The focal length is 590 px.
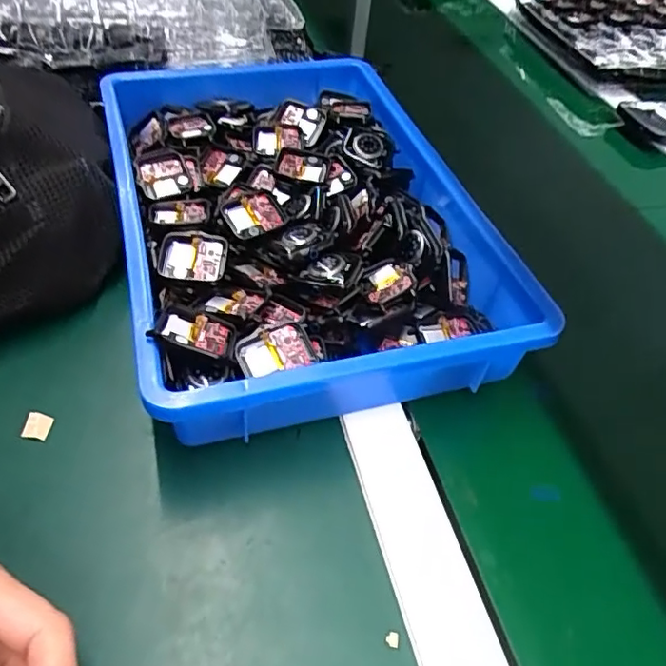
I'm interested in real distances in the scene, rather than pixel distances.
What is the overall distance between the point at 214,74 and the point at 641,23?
632 mm

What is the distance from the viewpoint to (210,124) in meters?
0.508

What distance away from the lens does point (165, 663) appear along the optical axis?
27.6 centimetres

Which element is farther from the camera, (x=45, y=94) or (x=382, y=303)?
(x=45, y=94)

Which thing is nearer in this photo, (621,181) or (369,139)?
(369,139)

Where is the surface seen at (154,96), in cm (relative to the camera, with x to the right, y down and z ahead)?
(-15.6, -20.6, 51.7)

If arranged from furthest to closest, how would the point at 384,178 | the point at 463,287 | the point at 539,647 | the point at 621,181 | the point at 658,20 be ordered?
1. the point at 658,20
2. the point at 621,181
3. the point at 384,178
4. the point at 463,287
5. the point at 539,647

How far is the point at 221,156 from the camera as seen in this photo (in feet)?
1.574

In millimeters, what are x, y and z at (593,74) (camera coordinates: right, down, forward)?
(339, -336, 771)

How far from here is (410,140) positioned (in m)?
0.500

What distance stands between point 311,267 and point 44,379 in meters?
0.186

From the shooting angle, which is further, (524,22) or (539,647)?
(524,22)

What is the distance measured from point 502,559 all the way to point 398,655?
0.263ft

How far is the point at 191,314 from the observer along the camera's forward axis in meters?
0.347

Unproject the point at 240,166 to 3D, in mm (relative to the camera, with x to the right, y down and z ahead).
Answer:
(-74, -133, 473)

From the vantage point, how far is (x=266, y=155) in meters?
0.484

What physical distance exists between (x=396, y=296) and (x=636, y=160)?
48.1cm

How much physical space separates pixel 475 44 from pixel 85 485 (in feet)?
3.612

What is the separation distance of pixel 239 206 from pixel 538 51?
2.176 feet

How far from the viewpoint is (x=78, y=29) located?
53.6 centimetres

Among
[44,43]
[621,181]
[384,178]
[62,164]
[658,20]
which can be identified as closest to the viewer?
[62,164]

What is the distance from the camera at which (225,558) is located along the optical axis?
31.3 cm

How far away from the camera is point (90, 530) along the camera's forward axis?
318mm
